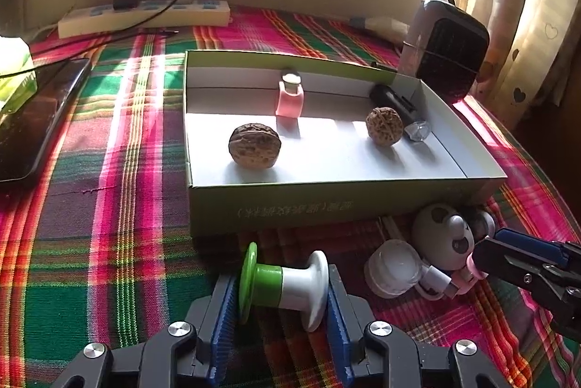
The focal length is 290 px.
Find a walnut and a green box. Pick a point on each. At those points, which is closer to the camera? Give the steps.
Walnut: at (254, 144), depth ~ 15.7 cm
Green box: at (455, 167), depth ~ 23.1 cm
Depths: 15.7 < 23.1
Closer to the camera: walnut
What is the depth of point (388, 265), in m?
0.129
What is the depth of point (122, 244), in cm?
12.5
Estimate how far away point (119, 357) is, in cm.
6.5
